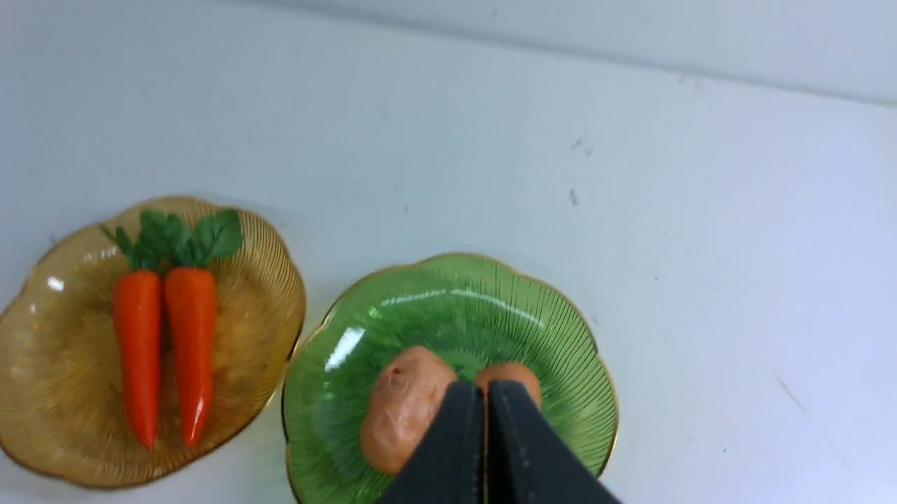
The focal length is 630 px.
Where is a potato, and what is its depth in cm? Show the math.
Pixel: (415, 379)
Endpoints: (369, 462), (431, 353)
Apparent span = √((431 − 369)² + (462 − 353)²) = 125 px
Actual span ≈ 8.5 cm
Depth = focal length × actual span / apparent span = 630 × 8.5 / 125 = 42.8 cm
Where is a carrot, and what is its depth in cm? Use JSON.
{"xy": [138, 288], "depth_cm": 49.4}
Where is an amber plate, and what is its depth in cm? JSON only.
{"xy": [66, 438], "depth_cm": 45.4}
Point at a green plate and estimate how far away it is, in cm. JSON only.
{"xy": [453, 303], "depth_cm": 52.4}
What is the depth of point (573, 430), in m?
0.480
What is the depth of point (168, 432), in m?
0.460
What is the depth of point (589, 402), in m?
0.488
